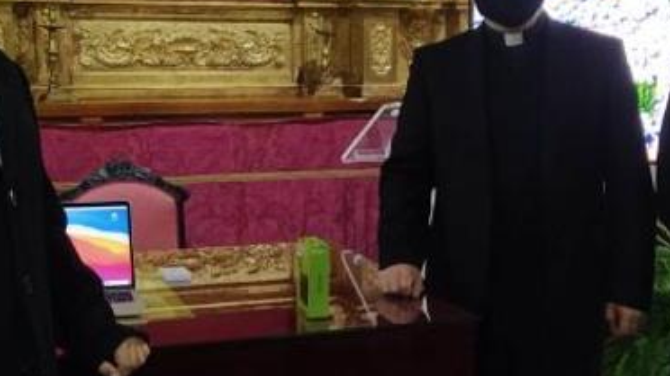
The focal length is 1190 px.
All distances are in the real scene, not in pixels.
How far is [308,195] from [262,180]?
21 cm

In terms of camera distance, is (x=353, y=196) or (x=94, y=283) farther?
(x=353, y=196)

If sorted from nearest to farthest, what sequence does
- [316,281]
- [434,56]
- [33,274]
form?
[33,274] → [316,281] → [434,56]

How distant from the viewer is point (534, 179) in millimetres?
2438

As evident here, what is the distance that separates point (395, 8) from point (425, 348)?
142 inches

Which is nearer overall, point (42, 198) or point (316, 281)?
point (42, 198)

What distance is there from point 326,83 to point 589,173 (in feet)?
10.6

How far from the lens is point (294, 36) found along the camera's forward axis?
559 centimetres

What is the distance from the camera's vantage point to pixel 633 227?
95.8 inches

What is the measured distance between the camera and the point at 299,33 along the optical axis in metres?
5.56

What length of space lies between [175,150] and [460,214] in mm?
2562

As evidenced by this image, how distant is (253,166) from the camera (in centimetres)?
495

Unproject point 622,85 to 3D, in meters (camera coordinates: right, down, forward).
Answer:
(0.61, -0.22, 2.48)

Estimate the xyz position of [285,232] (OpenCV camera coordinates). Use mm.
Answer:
(-204, 188, 4962)

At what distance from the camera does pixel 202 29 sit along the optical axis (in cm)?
548

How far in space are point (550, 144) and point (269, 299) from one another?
0.67 m

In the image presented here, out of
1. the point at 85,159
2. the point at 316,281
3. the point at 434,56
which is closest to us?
the point at 316,281

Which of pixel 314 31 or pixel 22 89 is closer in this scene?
pixel 22 89

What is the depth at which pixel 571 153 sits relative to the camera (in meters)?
2.44

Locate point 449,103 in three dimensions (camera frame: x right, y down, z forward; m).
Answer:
(0.24, -0.18, 2.50)

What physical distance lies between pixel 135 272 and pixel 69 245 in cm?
64

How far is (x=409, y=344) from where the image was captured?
2092mm

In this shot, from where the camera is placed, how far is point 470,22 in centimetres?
511
